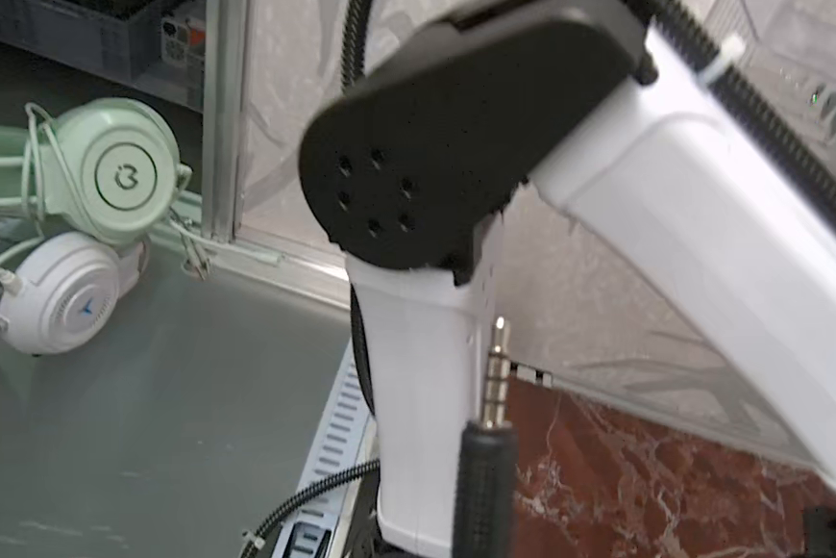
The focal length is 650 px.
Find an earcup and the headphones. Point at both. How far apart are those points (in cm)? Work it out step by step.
Earcup: at (61, 305), depth ≈ 49.8 cm
Headphones: at (94, 169), depth ≈ 50.6 cm
Difference across the image ≈ 10.0 cm
Depth difference = 50.6 - 49.8 = 0.8 cm
Total distance = sqrt(difference across the image^2 + depth difference^2) = sqrt(10.0^2 + 0.8^2) = 10.0 cm
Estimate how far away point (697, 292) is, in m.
0.220
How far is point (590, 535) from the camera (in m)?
0.582
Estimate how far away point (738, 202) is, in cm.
20.1
